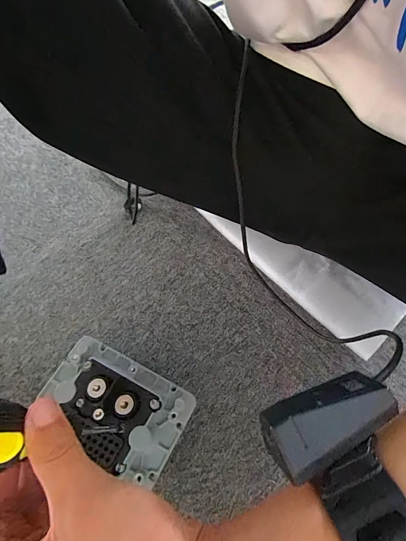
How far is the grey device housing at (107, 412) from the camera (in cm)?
32.1
